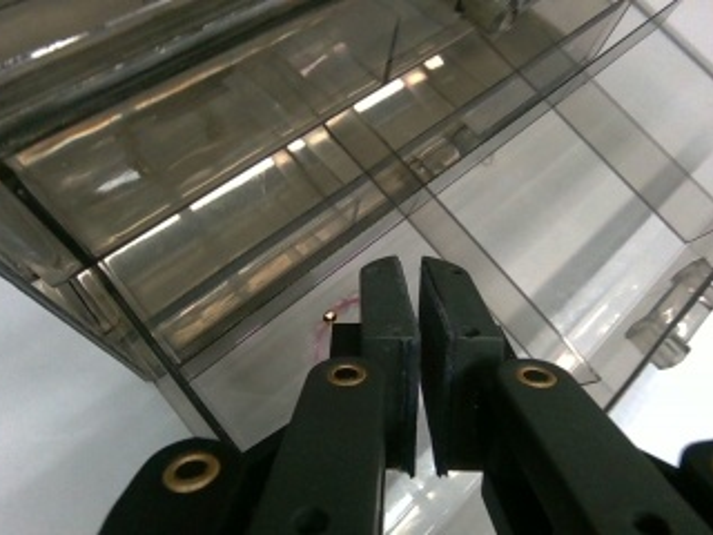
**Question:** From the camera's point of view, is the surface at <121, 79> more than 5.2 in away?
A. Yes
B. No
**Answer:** B.

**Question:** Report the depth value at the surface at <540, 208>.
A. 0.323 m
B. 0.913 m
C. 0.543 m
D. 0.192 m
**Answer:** D.

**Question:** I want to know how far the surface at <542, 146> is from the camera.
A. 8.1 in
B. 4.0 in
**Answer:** A.

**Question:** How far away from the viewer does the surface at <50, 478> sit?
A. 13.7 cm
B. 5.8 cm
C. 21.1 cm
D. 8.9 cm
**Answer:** A.

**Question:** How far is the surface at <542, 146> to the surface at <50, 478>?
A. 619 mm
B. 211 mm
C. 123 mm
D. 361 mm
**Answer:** B.

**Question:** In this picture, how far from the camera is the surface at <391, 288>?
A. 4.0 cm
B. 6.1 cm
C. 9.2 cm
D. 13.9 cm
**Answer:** C.

